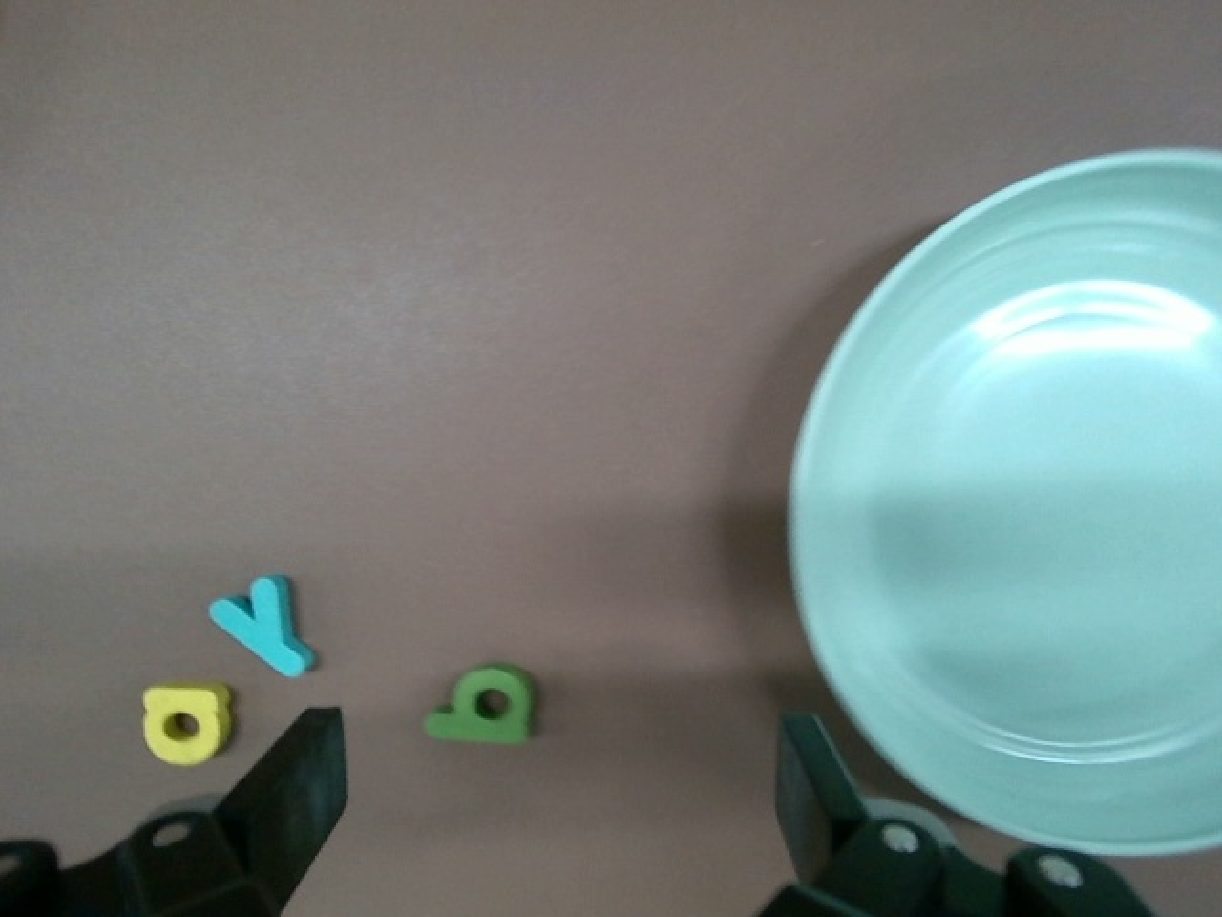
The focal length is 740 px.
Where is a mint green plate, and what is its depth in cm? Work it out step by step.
Pixel: (1032, 497)
Edge pixels: (1005, 190), (1005, 831)
Apparent size = 831 - 190 = 641 px
True size ≈ 18.5 cm
Depth = focal length * true size / apparent size = 740 * 18.5 / 641 = 21.4 cm
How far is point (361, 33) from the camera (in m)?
0.23
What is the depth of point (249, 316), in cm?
23.4
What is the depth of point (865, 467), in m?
0.22
